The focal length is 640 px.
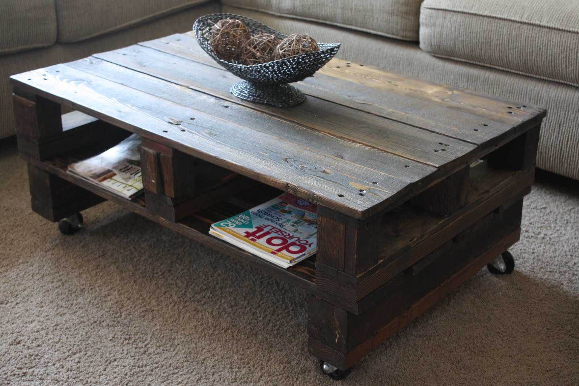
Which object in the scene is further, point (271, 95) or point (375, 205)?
point (271, 95)

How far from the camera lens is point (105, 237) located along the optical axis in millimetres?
1549

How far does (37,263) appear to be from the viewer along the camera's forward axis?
4.74ft

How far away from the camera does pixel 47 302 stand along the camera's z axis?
51.8 inches

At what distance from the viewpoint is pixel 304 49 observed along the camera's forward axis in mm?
1249

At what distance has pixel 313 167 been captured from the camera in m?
1.03

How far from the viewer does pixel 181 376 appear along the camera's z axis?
1.12m

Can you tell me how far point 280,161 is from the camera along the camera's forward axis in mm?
1052

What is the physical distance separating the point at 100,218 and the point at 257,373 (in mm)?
705

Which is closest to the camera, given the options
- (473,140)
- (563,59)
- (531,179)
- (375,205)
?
(375,205)

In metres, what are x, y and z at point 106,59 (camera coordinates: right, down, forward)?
(-0.44, -0.32, 1.55)

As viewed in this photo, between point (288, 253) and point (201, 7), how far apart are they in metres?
1.57

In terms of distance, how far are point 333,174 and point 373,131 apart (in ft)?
0.65

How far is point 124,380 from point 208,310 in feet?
0.78

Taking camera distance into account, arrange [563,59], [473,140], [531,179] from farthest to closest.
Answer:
[563,59] > [531,179] > [473,140]

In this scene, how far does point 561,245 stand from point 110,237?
3.54ft

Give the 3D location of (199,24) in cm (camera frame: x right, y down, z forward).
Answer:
(-20, -37, 140)

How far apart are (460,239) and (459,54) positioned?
0.79 m

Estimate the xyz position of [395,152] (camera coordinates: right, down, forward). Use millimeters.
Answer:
(182, -69, 1090)

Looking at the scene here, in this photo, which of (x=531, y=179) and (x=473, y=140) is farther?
(x=531, y=179)

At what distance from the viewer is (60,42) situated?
6.68 ft

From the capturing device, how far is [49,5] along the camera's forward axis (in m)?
1.94

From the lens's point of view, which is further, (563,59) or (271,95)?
(563,59)
